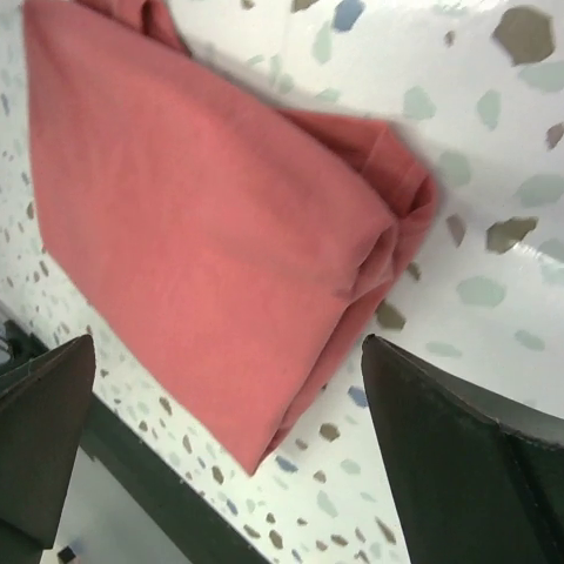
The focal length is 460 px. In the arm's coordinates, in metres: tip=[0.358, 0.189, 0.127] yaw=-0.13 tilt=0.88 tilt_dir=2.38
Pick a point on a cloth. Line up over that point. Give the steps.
Cloth: at (236, 232)
Where the gripper would land: (347, 283)
Error right in the picture ≈ -0.067 m
Error up in the picture ≈ 0.009 m
Picture right, in the arm's axes = (cos(yaw), sin(yaw)) = (cos(-0.13), sin(-0.13)) = (0.992, -0.130)
Picture up, in the arm's axes = (-sin(yaw), cos(yaw)) = (0.130, 0.992)
Move = error right * picture right + error up * picture up = -0.067 * (0.992, -0.130) + 0.009 * (0.130, 0.992) = (-0.065, 0.018) m
New position = tip + move = (0.358, 0.189) + (-0.065, 0.018) = (0.293, 0.207) m
Length of the move = sqrt((-0.065)^2 + 0.018^2) = 0.067 m
Lined up before moving (within 0.02 m)? 0.067 >= 0.02, so no
